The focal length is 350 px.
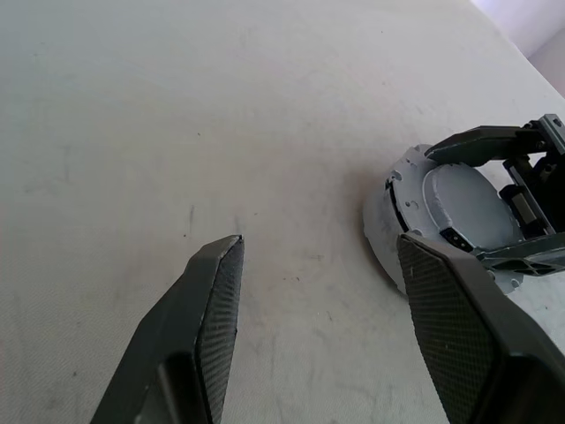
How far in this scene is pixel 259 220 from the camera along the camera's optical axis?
165 mm

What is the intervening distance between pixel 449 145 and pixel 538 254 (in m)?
0.07

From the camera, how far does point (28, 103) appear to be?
144 millimetres

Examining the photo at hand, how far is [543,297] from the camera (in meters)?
0.22

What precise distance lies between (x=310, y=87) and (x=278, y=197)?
10.0cm

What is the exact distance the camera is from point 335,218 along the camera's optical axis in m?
0.19

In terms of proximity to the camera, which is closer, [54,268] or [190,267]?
[190,267]

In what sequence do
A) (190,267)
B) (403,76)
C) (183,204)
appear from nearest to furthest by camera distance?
(190,267) < (183,204) < (403,76)

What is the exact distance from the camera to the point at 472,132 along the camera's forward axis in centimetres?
19.3

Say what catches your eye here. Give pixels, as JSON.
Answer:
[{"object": "motor housing", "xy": [394, 230]}]

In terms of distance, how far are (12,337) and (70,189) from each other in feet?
0.18

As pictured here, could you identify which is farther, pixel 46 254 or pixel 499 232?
pixel 499 232

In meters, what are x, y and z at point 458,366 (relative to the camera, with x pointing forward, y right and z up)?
(0.069, 0.034, -0.030)

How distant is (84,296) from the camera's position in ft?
0.39

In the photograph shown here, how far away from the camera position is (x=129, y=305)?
122 mm

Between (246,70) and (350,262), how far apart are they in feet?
0.44

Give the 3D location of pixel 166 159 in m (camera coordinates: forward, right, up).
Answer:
(0.160, -0.054, 0.026)

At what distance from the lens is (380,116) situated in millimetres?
256
